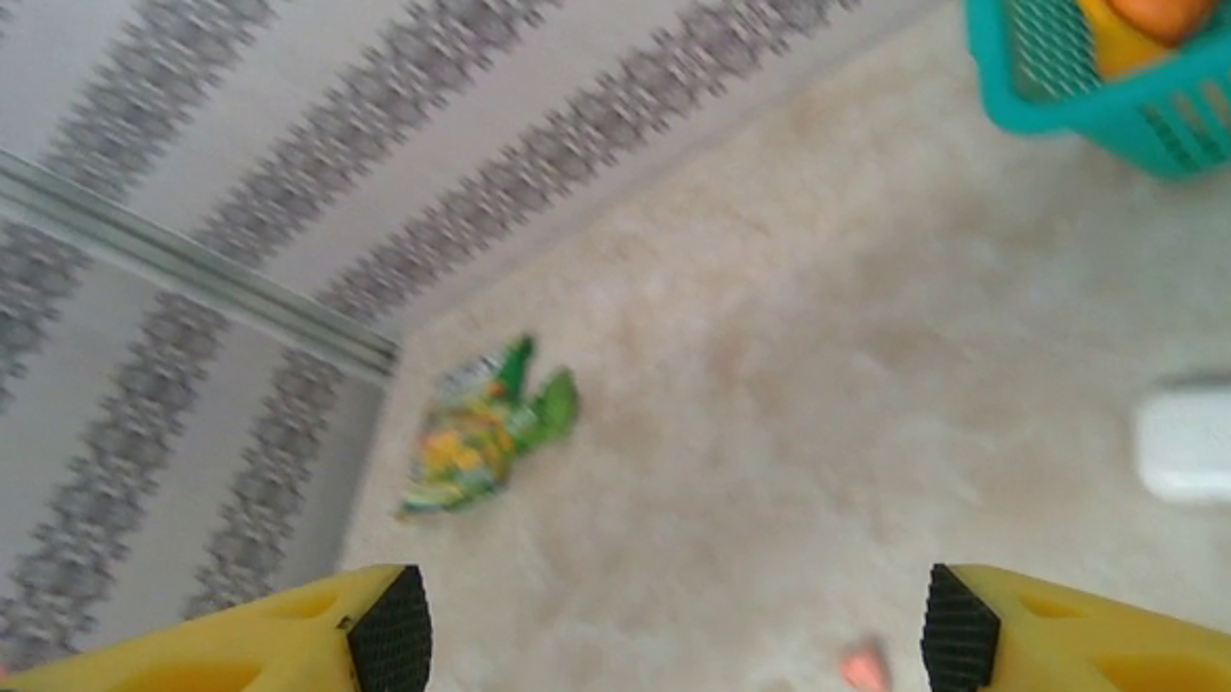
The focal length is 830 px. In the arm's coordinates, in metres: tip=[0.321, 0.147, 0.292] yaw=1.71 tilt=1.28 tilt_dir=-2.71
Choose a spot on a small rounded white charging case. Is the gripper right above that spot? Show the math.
Small rounded white charging case: at (1227, 442)
Spot straight below the gripper: below the picture
Error right in the picture ≈ 0.030 m
Error up in the picture ≈ 0.119 m
Picture right, in the arm's axes = (cos(yaw), sin(yaw)) = (cos(1.71), sin(1.71)) = (-0.139, 0.990)
Picture up, in the arm's axes = (-sin(yaw), cos(yaw)) = (-0.990, -0.139)
Move = error right · picture right + error up · picture up = 0.030 · (-0.139, 0.990) + 0.119 · (-0.990, -0.139) = (-0.122, 0.013) m
Goal = tip + move = (0.321, 0.147) + (-0.122, 0.013) = (0.199, 0.160) m
Distance to move = √((-0.122)² + 0.013²) = 0.123 m
Lined up (within 0.02 m)? 0.123 ≥ 0.02, so no
